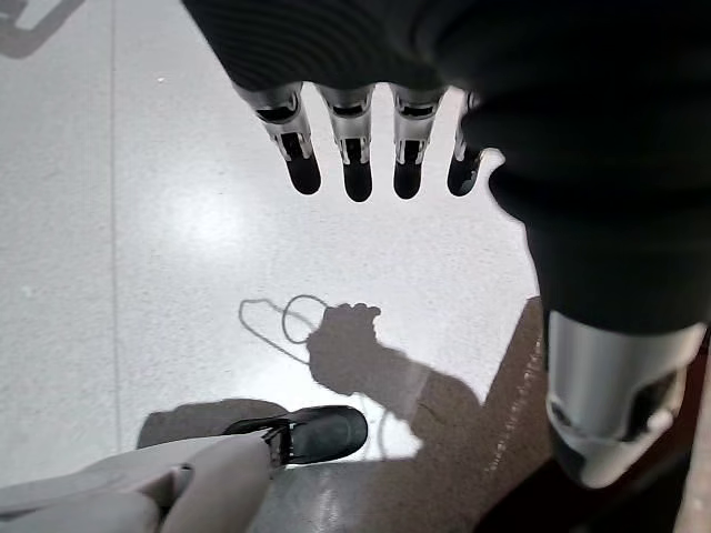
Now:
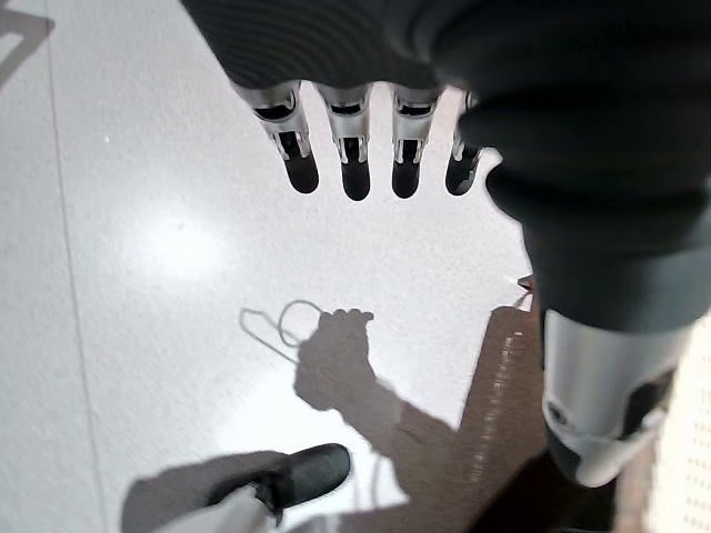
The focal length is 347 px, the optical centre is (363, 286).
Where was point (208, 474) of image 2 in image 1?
[224, 416]
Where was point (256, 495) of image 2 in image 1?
[269, 443]
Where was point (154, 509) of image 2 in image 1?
[168, 443]
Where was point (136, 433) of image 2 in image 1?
[159, 367]
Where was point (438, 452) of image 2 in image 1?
[457, 433]
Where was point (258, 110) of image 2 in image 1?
on the gripper
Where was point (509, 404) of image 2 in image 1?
[538, 397]
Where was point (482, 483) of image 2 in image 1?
[500, 472]
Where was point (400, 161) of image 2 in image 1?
on the gripper
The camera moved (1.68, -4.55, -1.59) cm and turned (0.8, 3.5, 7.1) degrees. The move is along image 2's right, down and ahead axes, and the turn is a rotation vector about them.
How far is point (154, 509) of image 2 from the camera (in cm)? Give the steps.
Same point in image 1: (168, 443)
Lens distortion: small
With the camera's turn undone = (168, 443) rotated by (-0.8, -3.5, -7.1) degrees = (160, 480)
Disparity in y = 480 − 509 = -29 px
Pixels from centre = 480 − 286 = 194 px
Depth = (focal length × move down − pixels from centre × move ahead) ÷ disparity = (347 × (-4.55) − 194 × (-1.59)) ÷ (-29) = (-1578.85 − (-308.46)) ÷ (-29) = -1270.39 ÷ (-29) = 43.8 cm
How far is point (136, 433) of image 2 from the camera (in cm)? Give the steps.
Same point in image 1: (159, 367)
Lens distortion: small
With the camera's turn undone = (159, 367) rotated by (-0.8, -3.5, -7.1) degrees = (141, 402)
Disparity in y = 402 − 433 = -31 px
Pixels from centre = 402 − 286 = 116 px
Depth = (focal length × move down − pixels from centre × move ahead) ÷ disparity = (347 × (-4.55) − 116 × (-1.59)) ÷ (-31) = (-1578.85 − (-184.44)) ÷ (-31) = -1394.41 ÷ (-31) = 45.0 cm
